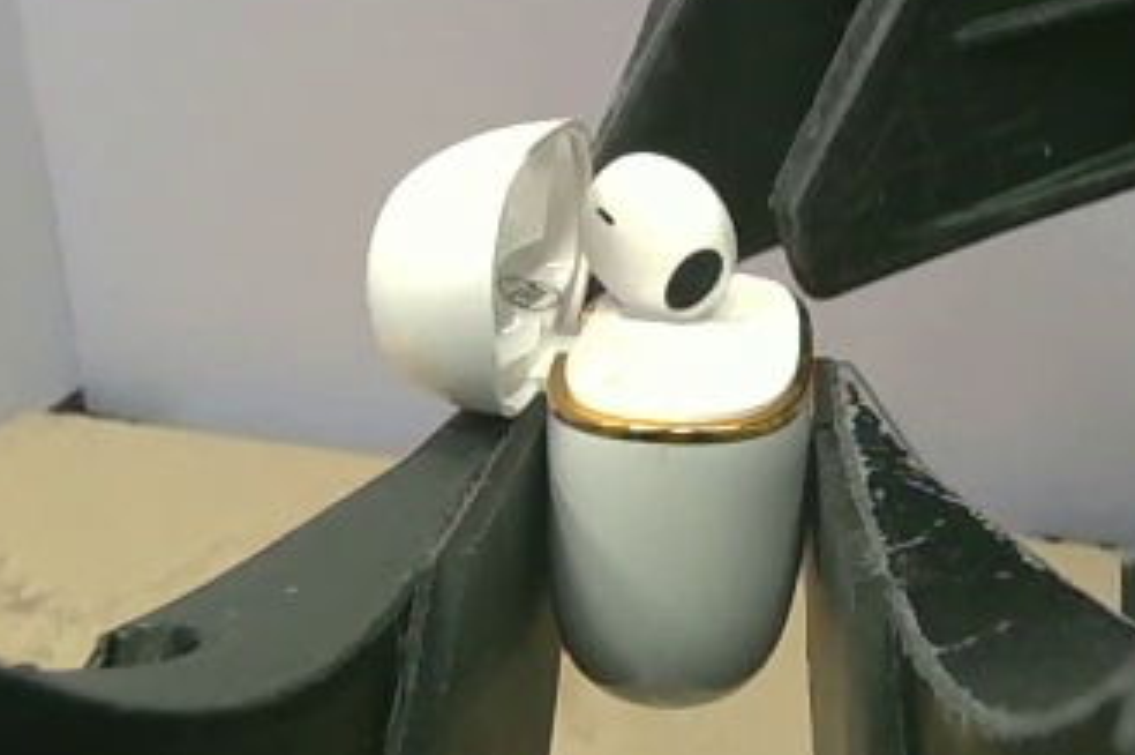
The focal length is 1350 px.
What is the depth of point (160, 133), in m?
0.863
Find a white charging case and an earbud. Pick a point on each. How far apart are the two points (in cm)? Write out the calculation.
White charging case: pixel (676, 420), depth ≈ 10.6 cm
Earbud: pixel (659, 240), depth ≈ 12.1 cm
Difference across the image ≈ 1.4 cm
Depth difference = 12.1 - 10.6 = 1.5 cm
Straight-line distance = √(difference across the image² + depth difference²) = √(1.4² + 1.5²) = 2.1 cm
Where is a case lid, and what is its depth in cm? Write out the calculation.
Position in the image: (475, 275)
Edges: (472, 405), (482, 136)
Span in pixels = √((482 - 472)² + (405 - 136)²) = 269 px
Physical span ≈ 2.3 cm
Distance = focal length × physical span / span in pixels = 1350 × 2.3 / 269 = 11.5 cm
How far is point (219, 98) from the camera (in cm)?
84.2
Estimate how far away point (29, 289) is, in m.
0.884
